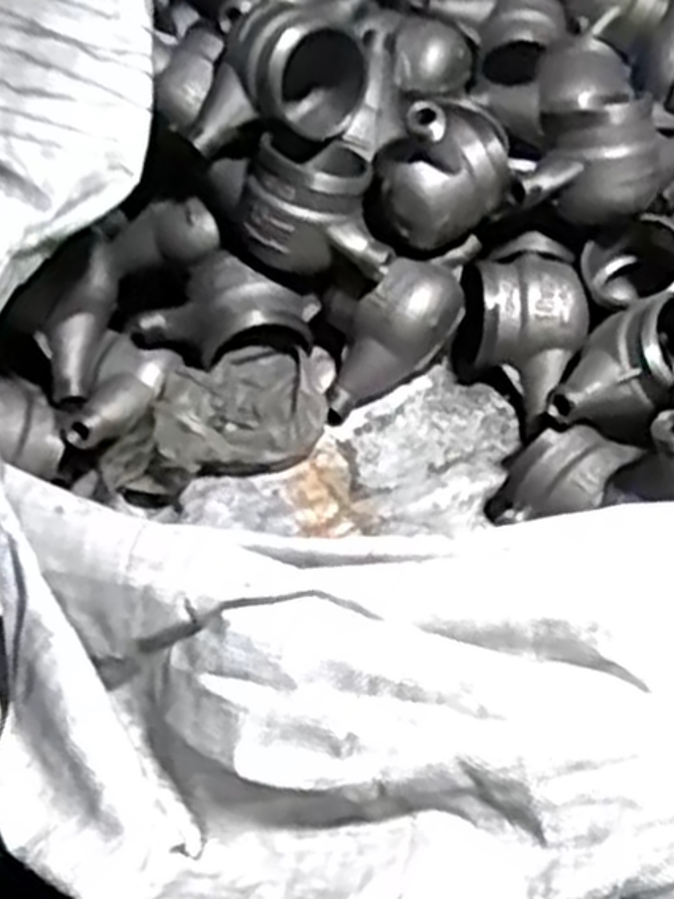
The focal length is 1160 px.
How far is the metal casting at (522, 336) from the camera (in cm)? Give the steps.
Edges: (530, 254), (530, 431)
Physical span ≈ 12.7 cm
Apparent span = 431 - 254 = 177 px
Depth = focal length · physical span / apparent span = 1160 · 12.7 / 177 = 83.2 cm
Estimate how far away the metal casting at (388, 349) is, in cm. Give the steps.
Edges: (327, 396), (462, 289)
Physical span ≈ 12.3 cm
Apparent span = √((462 - 327)² + (396 - 289)²) = 172 px
Depth = focal length · physical span / apparent span = 1160 · 12.3 / 172 = 83.0 cm
